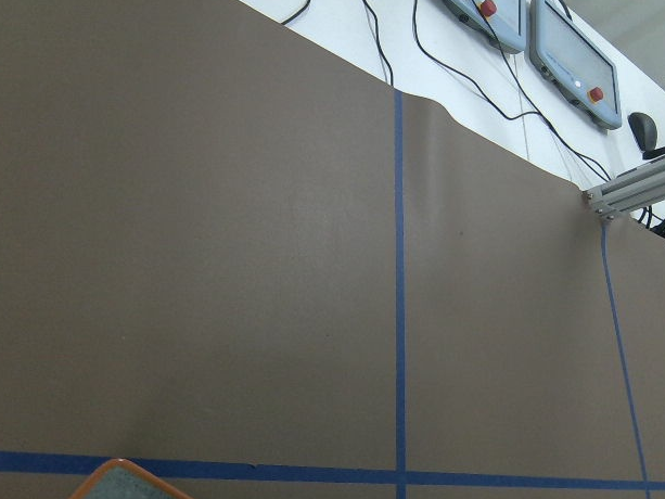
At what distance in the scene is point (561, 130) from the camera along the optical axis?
1.020 m

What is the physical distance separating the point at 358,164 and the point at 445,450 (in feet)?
0.907

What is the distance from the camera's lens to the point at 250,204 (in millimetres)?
408

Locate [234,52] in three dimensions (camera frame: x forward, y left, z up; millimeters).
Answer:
(446, 86, 175)

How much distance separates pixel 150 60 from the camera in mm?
395

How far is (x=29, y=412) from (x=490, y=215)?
1.619ft

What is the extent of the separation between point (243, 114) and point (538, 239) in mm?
411

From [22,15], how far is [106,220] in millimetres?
157

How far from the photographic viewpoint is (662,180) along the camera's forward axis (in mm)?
667

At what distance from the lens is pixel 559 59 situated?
41.95 inches

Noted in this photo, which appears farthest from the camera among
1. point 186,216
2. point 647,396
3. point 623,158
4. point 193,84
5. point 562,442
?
point 623,158

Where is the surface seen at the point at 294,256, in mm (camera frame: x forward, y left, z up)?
(416, 31, -6)

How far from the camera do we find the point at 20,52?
1.110ft

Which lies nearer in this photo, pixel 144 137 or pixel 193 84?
pixel 144 137

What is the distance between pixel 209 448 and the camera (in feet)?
1.085

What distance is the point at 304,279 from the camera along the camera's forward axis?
0.415 m

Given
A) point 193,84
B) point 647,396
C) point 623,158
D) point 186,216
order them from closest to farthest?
point 186,216 < point 193,84 < point 647,396 < point 623,158

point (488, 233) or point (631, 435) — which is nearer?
point (488, 233)

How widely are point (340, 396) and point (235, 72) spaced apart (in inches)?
11.40

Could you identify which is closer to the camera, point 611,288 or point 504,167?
point 504,167

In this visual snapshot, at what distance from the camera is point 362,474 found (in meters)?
0.390

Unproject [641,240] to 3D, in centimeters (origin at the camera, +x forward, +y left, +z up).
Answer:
(82.1, -50.5, 1.5)

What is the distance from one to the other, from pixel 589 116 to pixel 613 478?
82.2 cm
